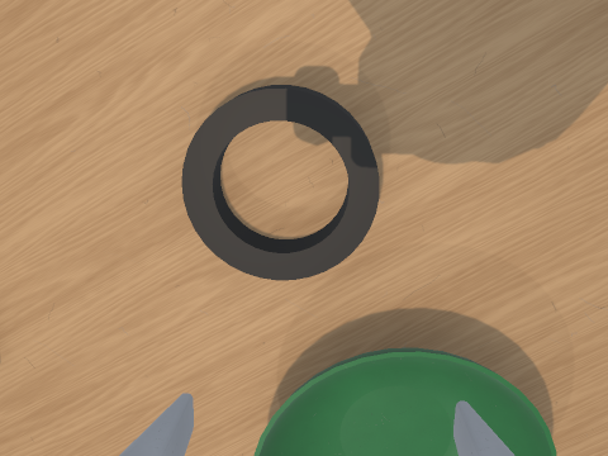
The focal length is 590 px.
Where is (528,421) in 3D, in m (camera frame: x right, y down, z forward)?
(0.136, 0.117, 0.350)

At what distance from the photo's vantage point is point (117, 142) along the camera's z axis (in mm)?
350

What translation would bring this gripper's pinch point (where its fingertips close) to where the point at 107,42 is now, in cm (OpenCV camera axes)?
(-11.4, -14.8, 18.9)

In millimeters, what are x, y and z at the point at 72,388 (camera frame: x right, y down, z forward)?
(-154, 107, 404)

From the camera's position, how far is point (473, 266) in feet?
1.193

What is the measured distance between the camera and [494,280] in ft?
1.201

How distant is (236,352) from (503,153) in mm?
210

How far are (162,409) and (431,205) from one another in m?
0.226

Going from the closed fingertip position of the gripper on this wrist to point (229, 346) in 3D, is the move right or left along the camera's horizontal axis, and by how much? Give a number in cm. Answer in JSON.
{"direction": "left", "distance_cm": 5.3}

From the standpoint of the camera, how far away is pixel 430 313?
0.375 metres

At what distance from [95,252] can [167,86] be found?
0.113 m

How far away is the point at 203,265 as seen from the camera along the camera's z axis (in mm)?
372

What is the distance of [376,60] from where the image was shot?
0.328 m

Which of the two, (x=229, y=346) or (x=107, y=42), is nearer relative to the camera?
(x=107, y=42)

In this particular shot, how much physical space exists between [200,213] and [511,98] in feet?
0.618

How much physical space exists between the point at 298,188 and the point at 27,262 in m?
0.176

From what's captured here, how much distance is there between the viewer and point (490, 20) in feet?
1.046

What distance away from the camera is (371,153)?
1.052 feet

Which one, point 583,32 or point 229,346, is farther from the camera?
point 229,346

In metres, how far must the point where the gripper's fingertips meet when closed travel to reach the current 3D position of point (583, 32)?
0.276

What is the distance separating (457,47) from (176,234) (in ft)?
0.652

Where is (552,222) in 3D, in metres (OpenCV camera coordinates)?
(0.152, -0.003, 0.352)

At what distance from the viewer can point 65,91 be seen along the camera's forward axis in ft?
1.124
